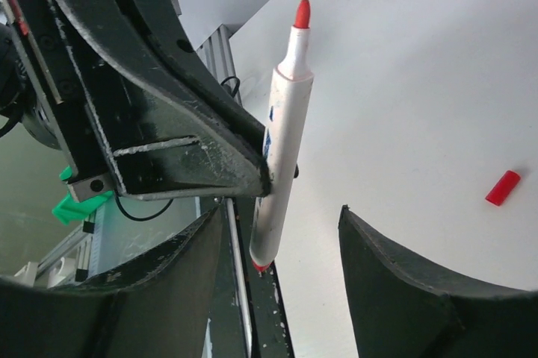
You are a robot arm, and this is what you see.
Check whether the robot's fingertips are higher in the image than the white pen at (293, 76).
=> no
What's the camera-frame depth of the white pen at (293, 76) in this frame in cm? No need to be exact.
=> 9 centimeters
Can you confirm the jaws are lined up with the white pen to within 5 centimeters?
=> no
